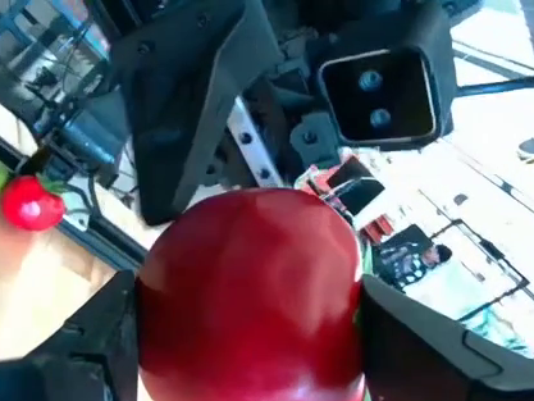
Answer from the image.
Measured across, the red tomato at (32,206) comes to 3 in.
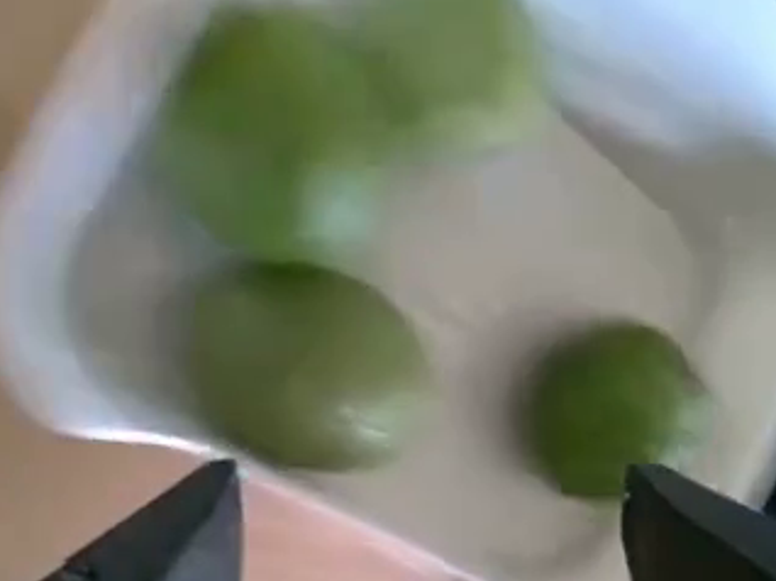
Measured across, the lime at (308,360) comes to 2 in.
